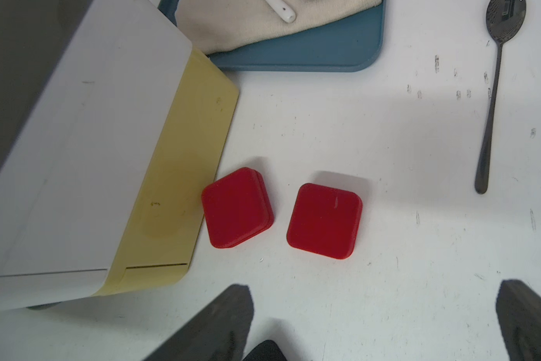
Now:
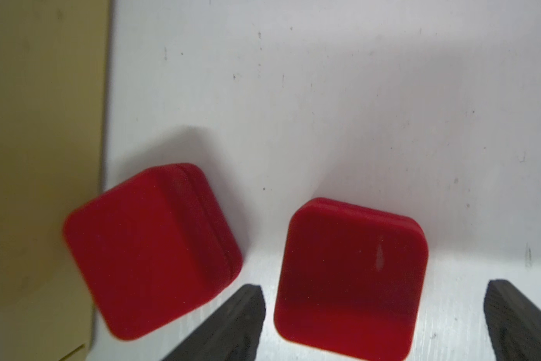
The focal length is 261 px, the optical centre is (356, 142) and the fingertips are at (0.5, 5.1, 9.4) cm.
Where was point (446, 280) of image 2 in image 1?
[375, 231]
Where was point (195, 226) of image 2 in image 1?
[256, 193]
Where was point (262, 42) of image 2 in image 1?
[296, 120]
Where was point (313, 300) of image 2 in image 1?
[305, 223]
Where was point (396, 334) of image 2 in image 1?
[343, 240]
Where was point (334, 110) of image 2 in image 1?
[324, 147]
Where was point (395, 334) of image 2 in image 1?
[343, 240]
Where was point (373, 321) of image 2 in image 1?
[332, 234]
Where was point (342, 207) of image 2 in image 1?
[321, 185]
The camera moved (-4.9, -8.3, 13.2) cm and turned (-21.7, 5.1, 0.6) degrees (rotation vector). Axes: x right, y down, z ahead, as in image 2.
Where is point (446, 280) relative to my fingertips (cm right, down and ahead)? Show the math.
In image 1: (375, 231)
Lens distortion: small
With the camera's turn undone = (375, 231) rotated by (21.7, -5.1, -0.6) degrees = (351, 129)
Parallax in y = 129 - 280 = -151 px
Pixels from centre = 129 - 142 = -13 px
Depth = (focal length * move down - pixels from centre * move ahead) / parallax = (261 * (-8.3) - (-13) * 13.2) / (-151) = (-2166.3 - (-171.6)) / (-151) = -1994.7 / (-151) = 13.2 cm
Right of the camera: about 4.5 cm
Down from the camera: about 6.5 cm
From the fingertips = (right, down, depth) - fingertips = (4.5, 6.5, 13.2) - (0.5, 5.1, 9.4) = (4.0, 1.4, 3.8) cm
Between the fingers? no
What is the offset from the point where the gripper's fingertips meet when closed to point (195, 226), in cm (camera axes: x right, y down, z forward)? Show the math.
In image 1: (256, 193)
Lens distortion: small
With the camera's turn undone = (256, 193) rotated by (21.7, -5.1, -0.6) degrees = (228, 94)
Parallax in y = 94 - 226 = -132 px
Pixels from centre = 94 - 142 = -48 px
Depth = (focal length * move down - pixels from centre * move ahead) / parallax = (261 * (-8.3) - (-48) * 13.2) / (-132) = (-2166.3 - (-633.6)) / (-132) = -1532.7 / (-132) = 11.6 cm
Right of the camera: about -7.2 cm
Down from the camera: about 3.5 cm
From the fingertips = (right, down, depth) - fingertips = (-7.2, 3.5, 11.6) - (0.5, 5.1, 9.4) = (-7.7, -1.6, 2.2) cm
Between the fingers? no
